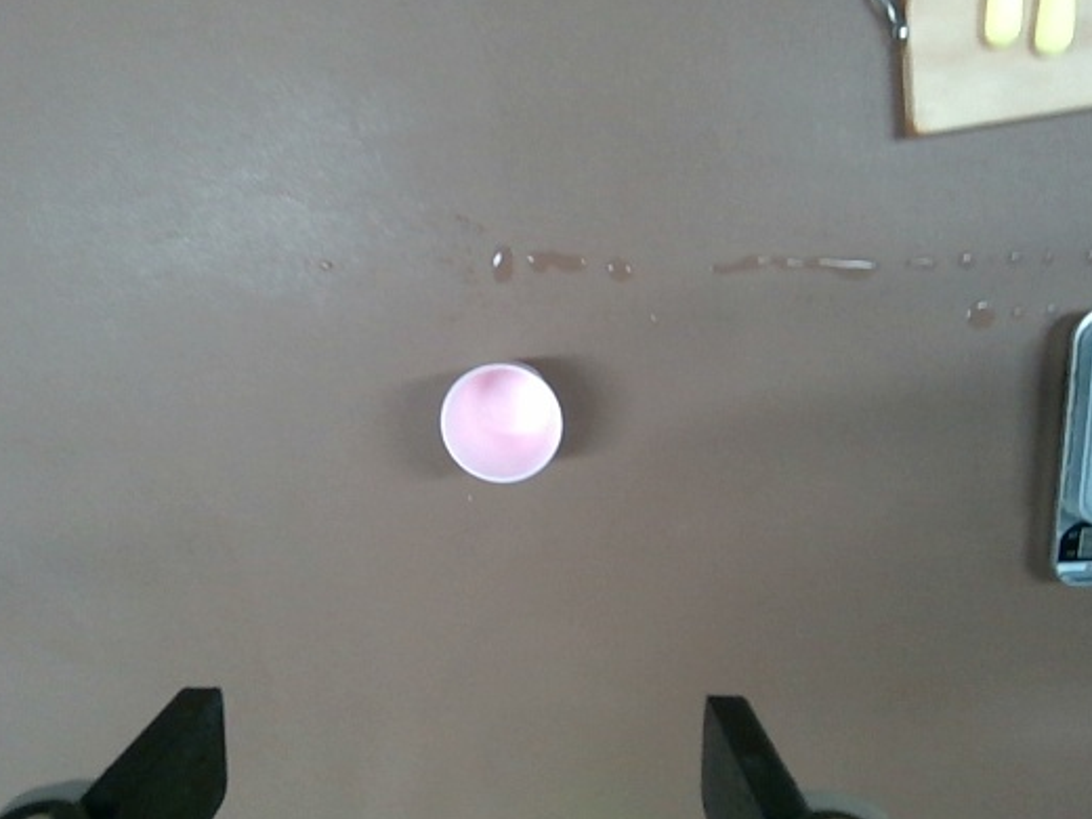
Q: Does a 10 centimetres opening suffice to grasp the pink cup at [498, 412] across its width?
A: yes
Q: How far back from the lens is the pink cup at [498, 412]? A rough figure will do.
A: That's 60 centimetres.
